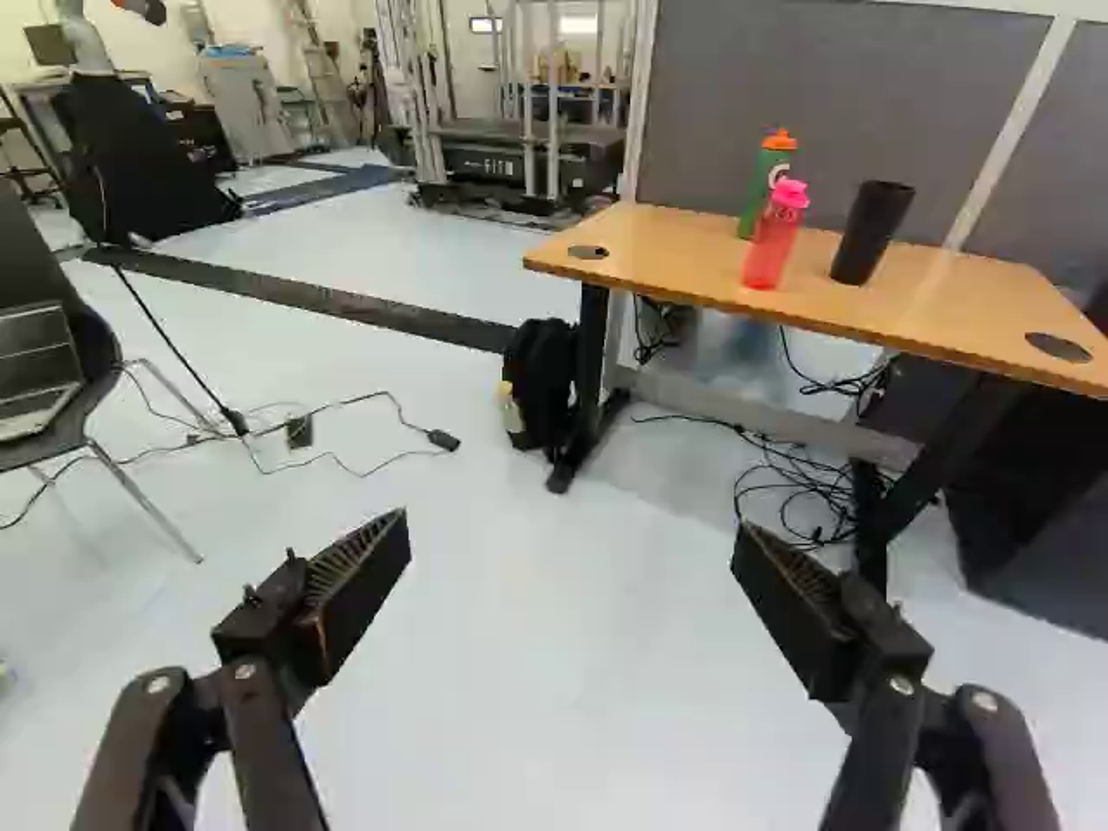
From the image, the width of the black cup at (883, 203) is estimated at 8.0 cm.
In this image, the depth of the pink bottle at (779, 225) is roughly 70.3 cm.
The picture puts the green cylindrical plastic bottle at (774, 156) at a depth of 88.6 cm.
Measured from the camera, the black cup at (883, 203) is 71.0 cm away.
